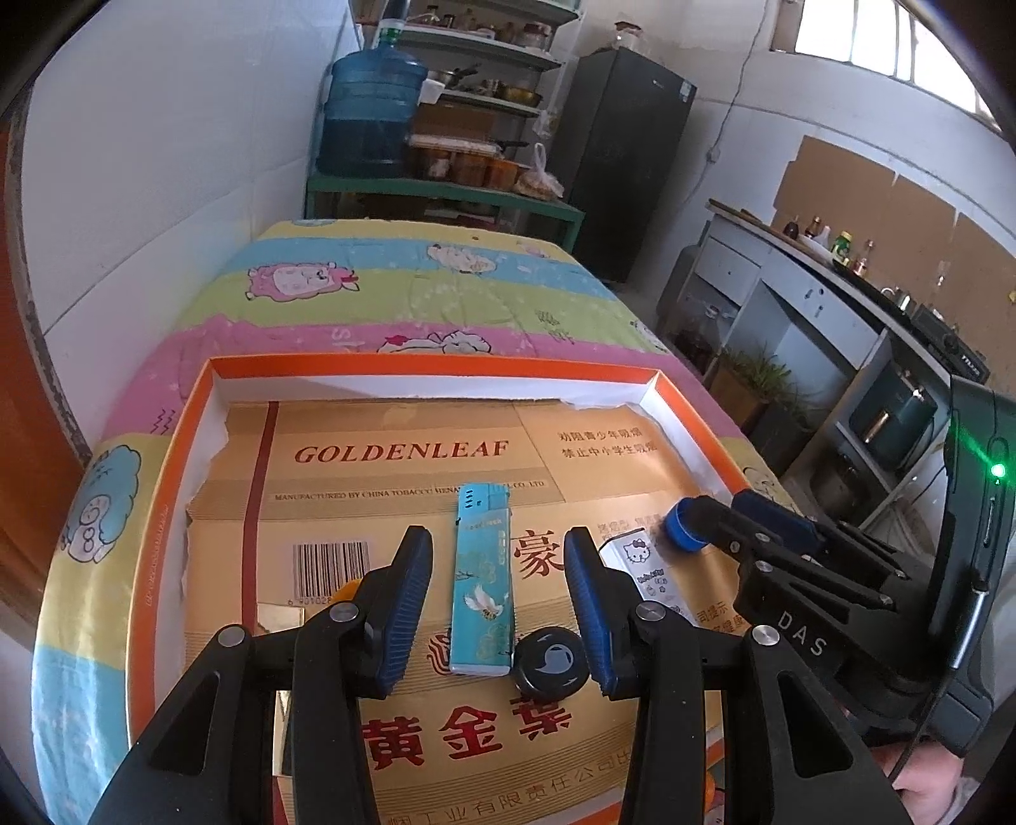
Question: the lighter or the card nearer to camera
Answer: The lighter

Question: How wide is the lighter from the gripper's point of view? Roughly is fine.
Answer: 2 centimetres

